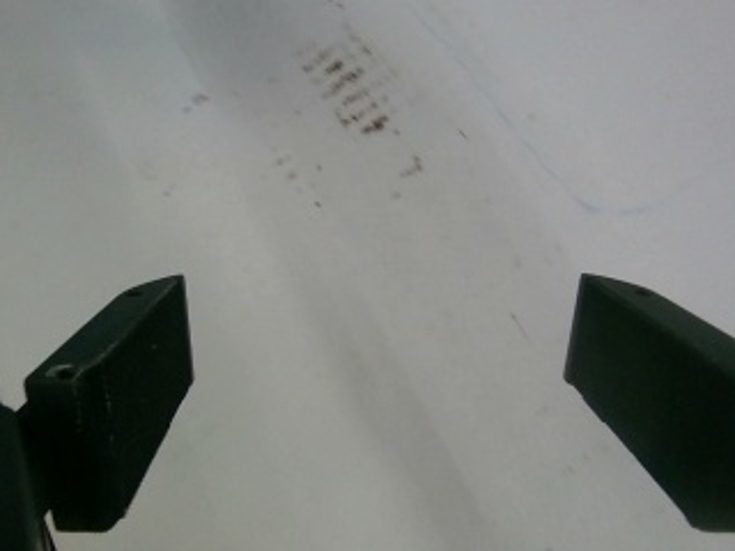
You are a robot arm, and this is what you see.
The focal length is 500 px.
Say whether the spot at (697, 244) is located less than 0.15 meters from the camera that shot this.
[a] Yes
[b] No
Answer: b
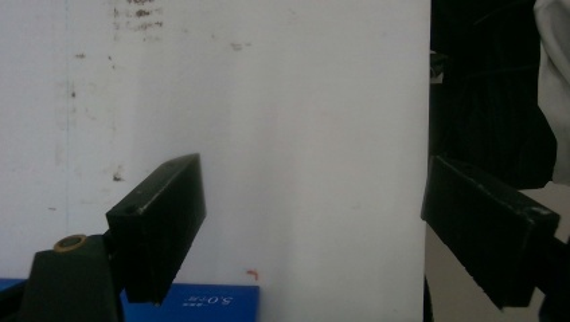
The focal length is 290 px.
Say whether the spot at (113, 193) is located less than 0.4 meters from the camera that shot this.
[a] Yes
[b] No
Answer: a
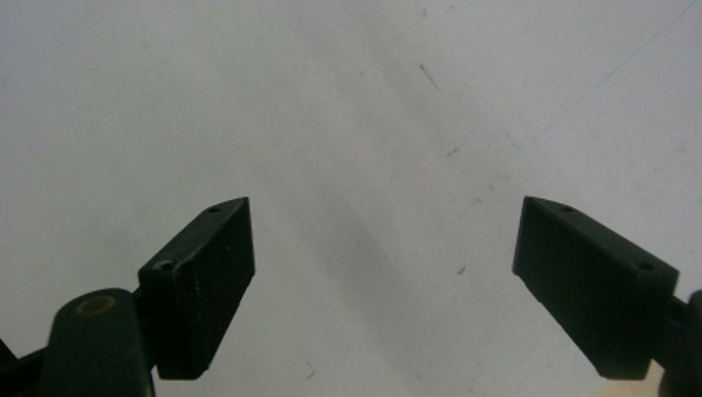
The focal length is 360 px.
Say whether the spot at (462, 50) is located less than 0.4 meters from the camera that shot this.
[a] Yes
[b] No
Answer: a
